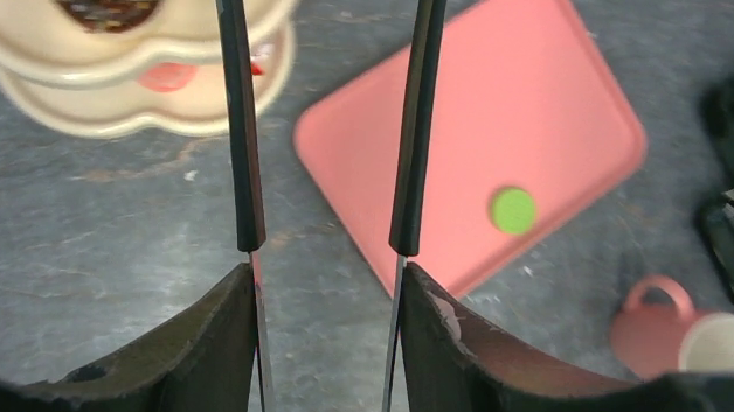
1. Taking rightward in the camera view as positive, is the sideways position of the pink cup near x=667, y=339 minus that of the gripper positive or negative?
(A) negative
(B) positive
B
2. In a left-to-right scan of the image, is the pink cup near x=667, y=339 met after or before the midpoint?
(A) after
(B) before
A
